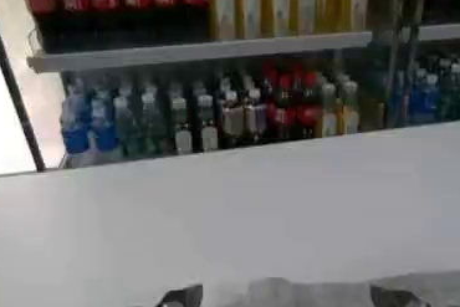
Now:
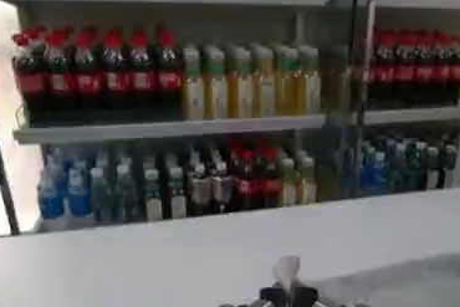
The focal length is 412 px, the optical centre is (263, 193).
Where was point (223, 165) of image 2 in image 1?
[256, 93]
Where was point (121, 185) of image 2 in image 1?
[147, 117]
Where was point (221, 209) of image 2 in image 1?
[255, 141]
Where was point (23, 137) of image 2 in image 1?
[38, 64]
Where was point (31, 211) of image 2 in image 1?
[55, 146]
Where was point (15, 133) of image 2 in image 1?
[30, 60]
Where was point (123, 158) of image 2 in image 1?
[148, 86]
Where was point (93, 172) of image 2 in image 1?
[117, 102]
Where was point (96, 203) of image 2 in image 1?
[121, 136]
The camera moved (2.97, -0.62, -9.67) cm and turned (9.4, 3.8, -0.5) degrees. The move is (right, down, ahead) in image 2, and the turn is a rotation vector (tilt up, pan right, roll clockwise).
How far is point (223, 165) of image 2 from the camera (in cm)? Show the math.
Match in image 1: (256, 93)
Lens distortion: small
Corrected for the turn = (256, 93) rotated by (-9.4, -3.8, 0.5) degrees = (230, 162)
Shift in x = 230 − 223 = 7 px, too small to triangulate
Estimated depth ≈ 128.0 cm
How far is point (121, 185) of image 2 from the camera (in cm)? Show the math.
Match in image 1: (147, 117)
Lens distortion: small
Corrected for the turn = (147, 117) rotated by (-9.4, -3.8, 0.5) degrees = (119, 183)
Shift in x = 119 − 121 = -2 px, too small to triangulate
Estimated depth ≈ 120.4 cm
